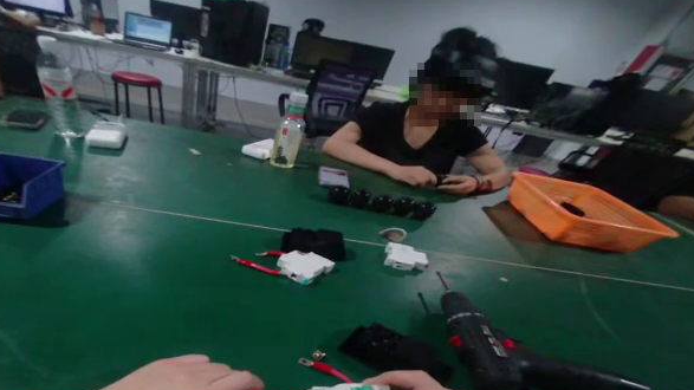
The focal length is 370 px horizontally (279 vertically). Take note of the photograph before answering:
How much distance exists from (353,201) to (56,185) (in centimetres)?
54.7

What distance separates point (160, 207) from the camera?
24.65 inches

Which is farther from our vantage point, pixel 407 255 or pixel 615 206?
pixel 615 206

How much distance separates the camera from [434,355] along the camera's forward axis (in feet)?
1.25

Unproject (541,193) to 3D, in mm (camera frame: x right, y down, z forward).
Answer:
(465, 11, 1035)

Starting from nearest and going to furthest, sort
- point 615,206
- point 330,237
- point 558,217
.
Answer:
point 330,237, point 558,217, point 615,206

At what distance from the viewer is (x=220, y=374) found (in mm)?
232

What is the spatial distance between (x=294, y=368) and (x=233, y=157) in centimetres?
78.1

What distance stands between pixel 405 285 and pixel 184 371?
0.40 metres

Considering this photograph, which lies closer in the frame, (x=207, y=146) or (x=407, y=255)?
(x=407, y=255)

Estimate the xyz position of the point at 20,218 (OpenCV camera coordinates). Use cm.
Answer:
(-44.2, 3.0, 45.3)

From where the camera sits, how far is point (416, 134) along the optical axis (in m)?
1.35

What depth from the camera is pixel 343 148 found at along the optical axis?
3.867 ft

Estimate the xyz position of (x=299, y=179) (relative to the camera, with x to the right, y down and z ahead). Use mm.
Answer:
(-115, -48, 938)

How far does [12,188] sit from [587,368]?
83.8 centimetres

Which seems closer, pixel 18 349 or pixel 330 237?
pixel 18 349

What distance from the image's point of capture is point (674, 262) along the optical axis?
1.02m

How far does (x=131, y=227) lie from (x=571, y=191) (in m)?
1.10

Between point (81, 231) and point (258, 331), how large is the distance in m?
0.34

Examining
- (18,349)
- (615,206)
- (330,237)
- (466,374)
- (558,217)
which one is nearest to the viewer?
(18,349)

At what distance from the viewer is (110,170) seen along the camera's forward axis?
733 mm

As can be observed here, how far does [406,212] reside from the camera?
2.792ft

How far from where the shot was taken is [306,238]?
0.58m
